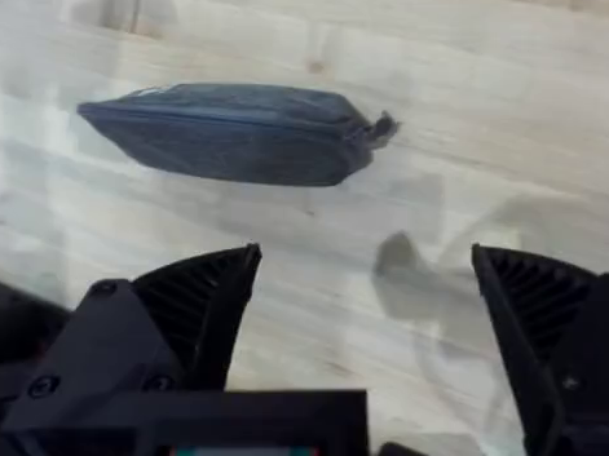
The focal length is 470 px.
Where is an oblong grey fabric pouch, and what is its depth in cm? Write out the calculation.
Pixel: (259, 133)
Edges: (85, 118), (383, 145)
Size in the image = √((383 − 85)² + (145 − 118)²) = 299 px
Actual size ≈ 23.9 cm
Distance = focal length × actual size ÷ size in the image = 470 × 23.9 ÷ 299 = 37.6 cm
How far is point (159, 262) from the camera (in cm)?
46.6
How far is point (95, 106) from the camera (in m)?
0.367
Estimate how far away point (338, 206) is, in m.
0.421
